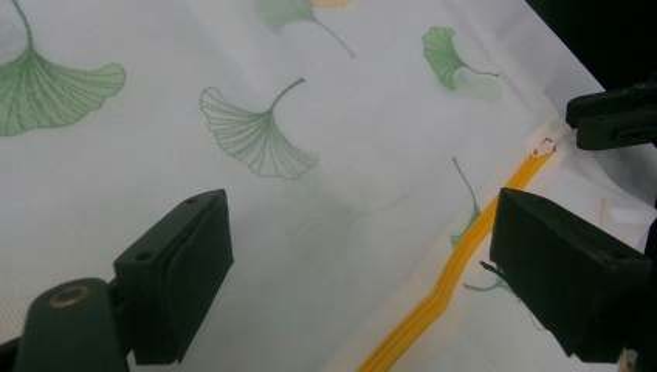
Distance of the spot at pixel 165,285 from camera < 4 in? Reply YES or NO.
YES
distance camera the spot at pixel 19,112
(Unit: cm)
I'd say 10.8 cm.
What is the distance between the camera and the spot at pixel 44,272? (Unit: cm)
It's about 9.7 cm away.
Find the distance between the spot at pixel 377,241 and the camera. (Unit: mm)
Its depth is about 150 mm.
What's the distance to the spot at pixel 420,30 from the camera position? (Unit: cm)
I'd estimate 22.0 cm.
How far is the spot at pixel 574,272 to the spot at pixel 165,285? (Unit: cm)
8.1 cm or so.
